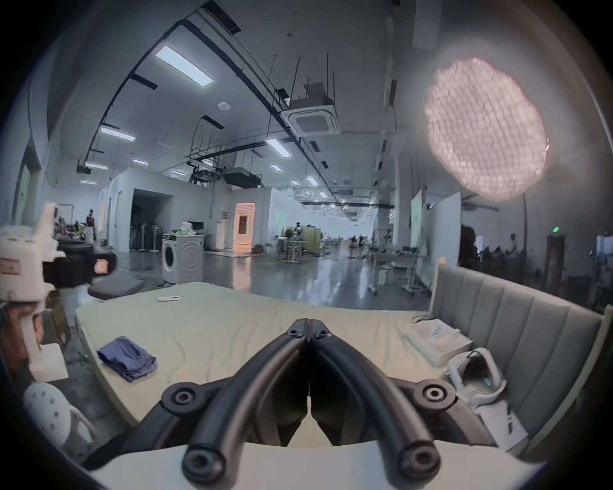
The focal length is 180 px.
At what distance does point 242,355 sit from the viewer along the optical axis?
0.601 m

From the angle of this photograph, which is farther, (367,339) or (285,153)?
(285,153)

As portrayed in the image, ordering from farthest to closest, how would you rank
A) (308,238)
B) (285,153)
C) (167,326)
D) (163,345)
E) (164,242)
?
(308,238) → (285,153) → (164,242) → (167,326) → (163,345)

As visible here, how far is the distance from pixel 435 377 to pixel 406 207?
5.854m

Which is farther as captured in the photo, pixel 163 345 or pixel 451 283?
pixel 451 283

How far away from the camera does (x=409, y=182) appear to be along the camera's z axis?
5299 mm

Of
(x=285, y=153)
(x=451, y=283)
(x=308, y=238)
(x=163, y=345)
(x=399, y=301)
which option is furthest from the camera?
(x=308, y=238)

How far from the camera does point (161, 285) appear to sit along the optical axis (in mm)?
2400

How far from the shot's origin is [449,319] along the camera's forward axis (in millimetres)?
728

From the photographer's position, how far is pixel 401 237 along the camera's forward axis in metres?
5.309

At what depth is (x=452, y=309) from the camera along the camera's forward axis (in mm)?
721

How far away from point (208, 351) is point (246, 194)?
748.7cm

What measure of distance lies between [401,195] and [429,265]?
3.049 meters

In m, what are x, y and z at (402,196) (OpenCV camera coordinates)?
(3.164, -1.609, 5.333)

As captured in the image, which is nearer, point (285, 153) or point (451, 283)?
point (451, 283)

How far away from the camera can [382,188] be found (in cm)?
658.0

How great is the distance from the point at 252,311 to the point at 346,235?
20.771ft

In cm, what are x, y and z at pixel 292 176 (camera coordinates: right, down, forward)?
(-58.7, -281.9, 712.3)

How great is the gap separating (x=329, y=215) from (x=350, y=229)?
1007 millimetres

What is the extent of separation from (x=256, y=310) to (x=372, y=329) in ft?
2.346

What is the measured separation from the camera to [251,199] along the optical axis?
23.730 ft

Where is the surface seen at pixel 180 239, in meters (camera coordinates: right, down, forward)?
(-1.984, -0.089, 2.429)

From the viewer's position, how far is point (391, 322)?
1014 mm
